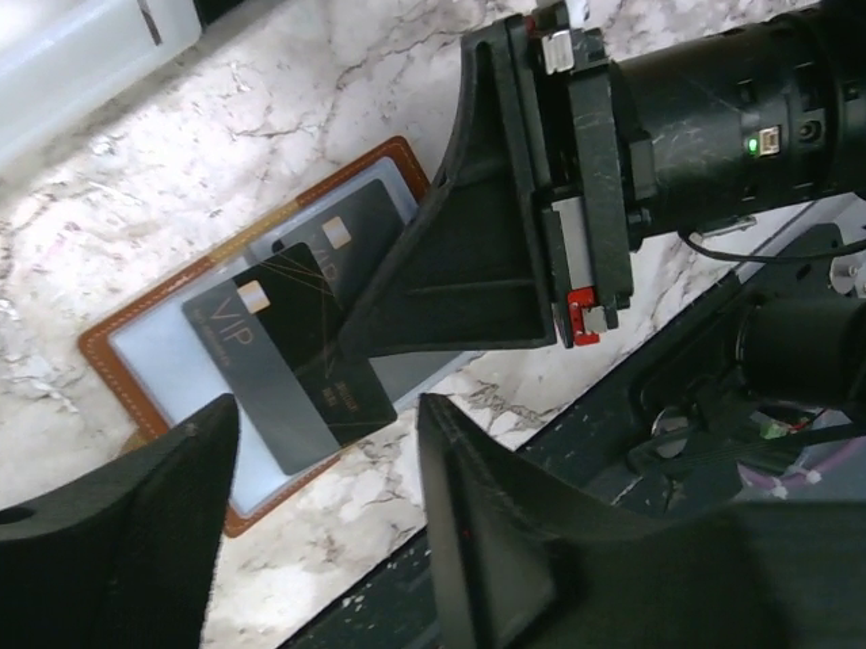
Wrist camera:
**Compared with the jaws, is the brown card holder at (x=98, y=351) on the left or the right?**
left

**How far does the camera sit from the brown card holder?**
21.7 centimetres

